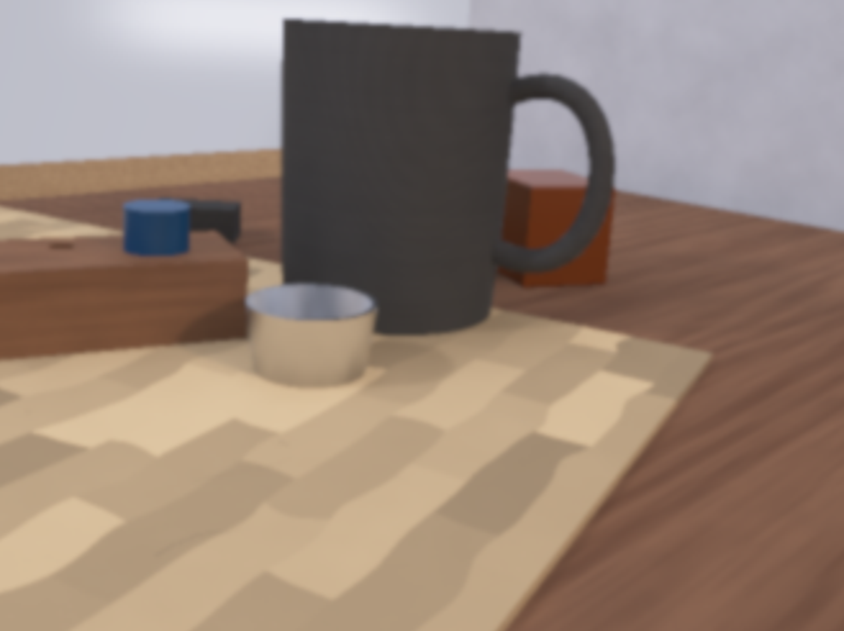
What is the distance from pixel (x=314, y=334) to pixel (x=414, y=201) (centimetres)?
About 7.3 cm.

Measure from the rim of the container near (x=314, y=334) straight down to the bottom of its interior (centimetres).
About 2.1 cm.

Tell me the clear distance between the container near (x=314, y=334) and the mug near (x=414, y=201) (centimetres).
About 1.9 cm.

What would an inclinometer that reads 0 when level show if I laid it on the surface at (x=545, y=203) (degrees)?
About 89 degrees.

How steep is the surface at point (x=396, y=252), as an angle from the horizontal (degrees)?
About 88 degrees.

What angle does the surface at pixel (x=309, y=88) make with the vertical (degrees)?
About 1 degree.

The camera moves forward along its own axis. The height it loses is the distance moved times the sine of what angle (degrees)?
About 17 degrees.

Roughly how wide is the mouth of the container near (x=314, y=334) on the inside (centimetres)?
About 4.0 cm.

